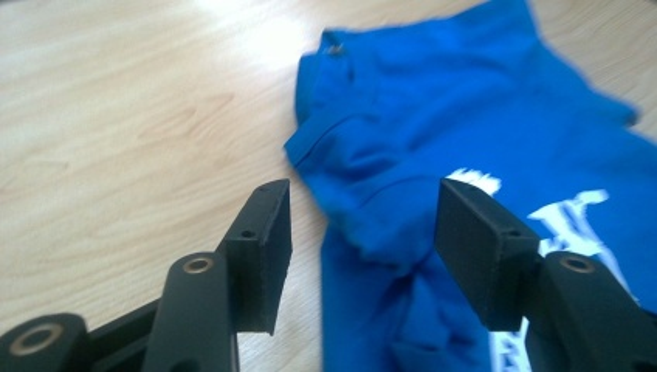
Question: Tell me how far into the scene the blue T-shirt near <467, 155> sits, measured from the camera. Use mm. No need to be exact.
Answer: 197 mm

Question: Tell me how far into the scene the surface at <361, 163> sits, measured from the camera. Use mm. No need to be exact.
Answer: 172 mm

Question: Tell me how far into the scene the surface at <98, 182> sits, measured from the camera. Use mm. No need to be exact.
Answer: 176 mm

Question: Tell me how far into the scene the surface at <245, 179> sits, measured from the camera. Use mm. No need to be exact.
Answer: 182 mm

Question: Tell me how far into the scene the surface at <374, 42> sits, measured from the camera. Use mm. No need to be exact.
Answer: 231 mm

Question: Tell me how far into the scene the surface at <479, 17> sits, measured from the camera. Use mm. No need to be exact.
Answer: 243 mm

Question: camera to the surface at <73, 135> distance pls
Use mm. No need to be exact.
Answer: 192 mm

